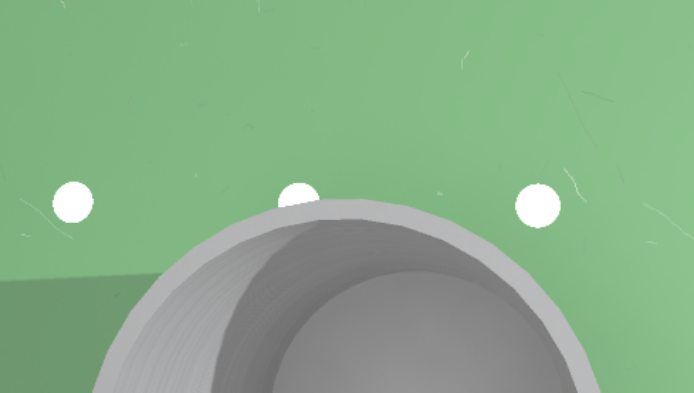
please estimate depth for the point at column 408, row 319
I need it in cm. Tell me briefly.

Somewhere near 25.1 centimetres.

Tell me how far into the scene the point at column 427, row 85 sits, measured from the camera. I need it in cm. Tell me briefly.

Depth: 26.3 centimetres.

Is distance camera to the point at column 290, row 23 smaller than 20 centimetres? (Y/N)

N

Camera-to-point at column 63, row 91 range? I need it in cm. Answer in a sentence.

I'd estimate 27.9 centimetres.

How far is the point at column 559, row 41 from where the picture was taken? I need it in cm. Answer in a sentence.

It's 25.9 centimetres away.

How far does the point at column 356, row 322 lie from the point of view of this shot? I need it in cm. Answer in a sentence.

It's roughly 25.3 centimetres from the lens.

What depth would a depth sensor at the camera report for the point at column 114, row 311? I need it in cm. Answer in a sentence.

That's 26.8 centimetres.

